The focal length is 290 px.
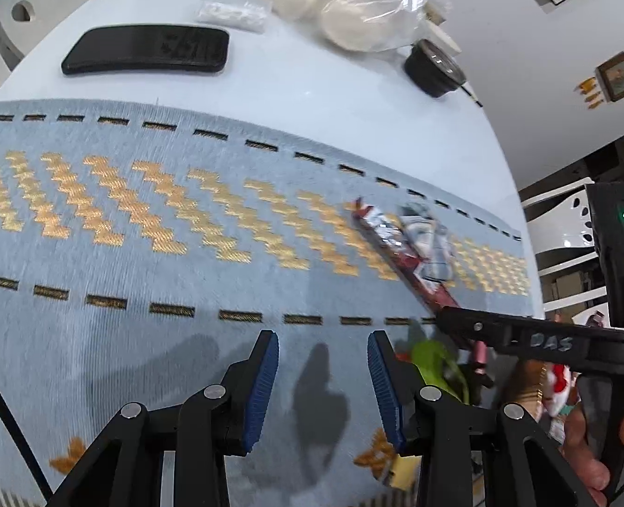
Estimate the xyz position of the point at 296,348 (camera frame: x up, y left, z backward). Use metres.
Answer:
(-0.058, 0.010, -0.166)

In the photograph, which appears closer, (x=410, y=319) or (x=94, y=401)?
(x=94, y=401)

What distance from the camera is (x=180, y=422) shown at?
0.062 meters

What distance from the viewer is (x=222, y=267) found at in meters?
0.162

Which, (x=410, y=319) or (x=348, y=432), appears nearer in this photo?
(x=348, y=432)

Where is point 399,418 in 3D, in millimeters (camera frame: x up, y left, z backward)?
(-47, -25, -70)

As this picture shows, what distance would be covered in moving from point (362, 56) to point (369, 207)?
27.8 centimetres

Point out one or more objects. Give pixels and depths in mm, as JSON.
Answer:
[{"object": "white table", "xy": [301, 94], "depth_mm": 244}, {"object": "black phone", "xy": [146, 50], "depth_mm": 172}, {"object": "snack packet", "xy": [397, 247], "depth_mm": 206}, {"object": "black jar lid", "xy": [435, 69], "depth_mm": 331}, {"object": "green gadget", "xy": [435, 365], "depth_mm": 178}]

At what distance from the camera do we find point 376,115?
28.6 cm

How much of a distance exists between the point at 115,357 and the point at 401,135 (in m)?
0.329

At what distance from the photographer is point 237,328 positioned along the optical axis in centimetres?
15.5

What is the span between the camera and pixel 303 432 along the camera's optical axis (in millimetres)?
150

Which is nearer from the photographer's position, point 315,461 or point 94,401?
point 94,401

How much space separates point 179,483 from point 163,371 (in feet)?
0.329

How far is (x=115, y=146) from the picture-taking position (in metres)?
0.149

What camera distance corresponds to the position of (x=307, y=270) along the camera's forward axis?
18.6 centimetres

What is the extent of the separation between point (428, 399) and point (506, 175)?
1.752 feet

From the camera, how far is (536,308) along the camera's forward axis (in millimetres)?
341
